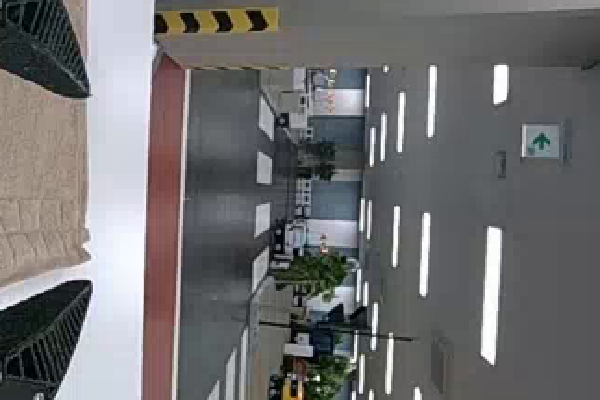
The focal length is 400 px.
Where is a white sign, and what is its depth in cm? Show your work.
Location: (539, 134)
Edge pixels: (541, 125), (541, 158)
Size in pixels = 158 - 125 = 33 px
Actual size ~ 22.5 cm
Distance = focal length * actual size / size in pixels = 400 * 22.5 / 33 = 272.7 cm
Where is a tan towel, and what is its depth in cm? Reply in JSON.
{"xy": [13, 126], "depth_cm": 32.5}
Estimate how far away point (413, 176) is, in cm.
716.8
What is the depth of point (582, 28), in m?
2.016
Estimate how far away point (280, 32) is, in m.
2.233
